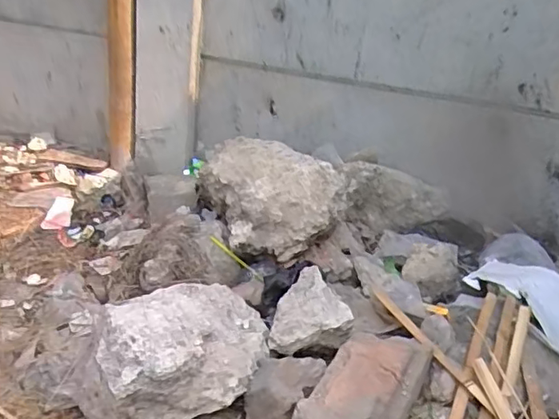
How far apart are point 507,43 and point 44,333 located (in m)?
1.29

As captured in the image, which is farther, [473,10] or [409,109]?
[409,109]

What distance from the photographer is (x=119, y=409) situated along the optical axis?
832mm

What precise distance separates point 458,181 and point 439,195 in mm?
97

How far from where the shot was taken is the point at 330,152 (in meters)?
1.64

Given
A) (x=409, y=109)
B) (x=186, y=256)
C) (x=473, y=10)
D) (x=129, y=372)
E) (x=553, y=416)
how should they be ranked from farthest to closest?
(x=409, y=109)
(x=473, y=10)
(x=186, y=256)
(x=553, y=416)
(x=129, y=372)

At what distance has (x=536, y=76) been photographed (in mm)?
1408

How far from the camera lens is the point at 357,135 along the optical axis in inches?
63.22

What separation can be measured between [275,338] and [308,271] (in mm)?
175

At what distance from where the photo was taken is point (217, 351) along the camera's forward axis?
0.96 metres

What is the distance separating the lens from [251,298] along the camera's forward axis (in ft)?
3.81

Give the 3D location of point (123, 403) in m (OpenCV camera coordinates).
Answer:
(-0.235, 0.292, 0.819)

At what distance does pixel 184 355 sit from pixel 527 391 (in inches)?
26.25

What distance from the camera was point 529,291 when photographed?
1306 mm

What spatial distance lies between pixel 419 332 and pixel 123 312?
23.57 inches

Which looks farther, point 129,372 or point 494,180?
point 494,180

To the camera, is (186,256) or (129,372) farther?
(186,256)

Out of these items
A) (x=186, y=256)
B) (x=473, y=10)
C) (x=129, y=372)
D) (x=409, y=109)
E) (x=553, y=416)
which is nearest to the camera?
(x=129, y=372)

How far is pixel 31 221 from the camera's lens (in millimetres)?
1398

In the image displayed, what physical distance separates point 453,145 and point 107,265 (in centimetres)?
98.8

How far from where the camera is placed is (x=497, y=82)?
4.731ft

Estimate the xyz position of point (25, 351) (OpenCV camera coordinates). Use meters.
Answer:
(-0.486, 0.271, 1.038)

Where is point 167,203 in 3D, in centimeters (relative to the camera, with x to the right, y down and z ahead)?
(-30.5, -1.6, 147.9)
